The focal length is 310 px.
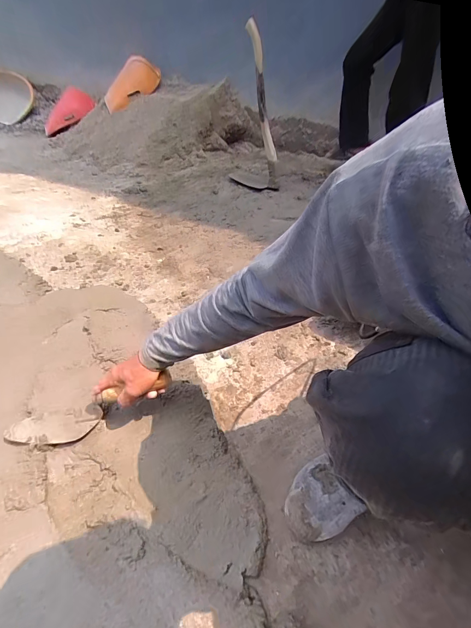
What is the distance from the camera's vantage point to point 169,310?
84.4cm

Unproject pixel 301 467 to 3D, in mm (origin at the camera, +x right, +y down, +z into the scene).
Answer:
(119, 277, 563)

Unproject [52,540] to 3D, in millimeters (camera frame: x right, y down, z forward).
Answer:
(-258, 319, 440)

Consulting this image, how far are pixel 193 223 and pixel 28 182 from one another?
89.3cm

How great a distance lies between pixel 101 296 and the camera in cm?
85.2

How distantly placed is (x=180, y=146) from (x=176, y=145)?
0.020 m

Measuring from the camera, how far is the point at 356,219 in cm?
22.9

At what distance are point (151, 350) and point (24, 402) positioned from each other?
309mm

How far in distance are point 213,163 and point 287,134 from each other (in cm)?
54.2

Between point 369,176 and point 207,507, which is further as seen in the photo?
point 207,507

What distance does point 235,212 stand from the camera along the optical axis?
152.0 centimetres

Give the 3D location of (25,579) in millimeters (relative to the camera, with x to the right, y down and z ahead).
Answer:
(-273, 346, 406)

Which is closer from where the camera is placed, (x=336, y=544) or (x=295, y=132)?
(x=336, y=544)

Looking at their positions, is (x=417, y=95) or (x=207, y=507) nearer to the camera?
(x=207, y=507)

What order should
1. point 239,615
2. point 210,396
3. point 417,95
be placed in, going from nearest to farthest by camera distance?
point 239,615 → point 210,396 → point 417,95

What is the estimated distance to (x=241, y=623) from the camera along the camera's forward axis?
0.393m

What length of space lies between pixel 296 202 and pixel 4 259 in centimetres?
123.7

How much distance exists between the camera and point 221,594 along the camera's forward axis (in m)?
0.412

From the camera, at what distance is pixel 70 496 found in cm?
49.0

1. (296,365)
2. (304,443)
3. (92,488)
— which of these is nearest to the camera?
(92,488)

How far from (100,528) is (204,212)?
129.1 centimetres

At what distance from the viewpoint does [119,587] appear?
15.93 inches

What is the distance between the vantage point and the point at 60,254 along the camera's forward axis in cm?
100.5
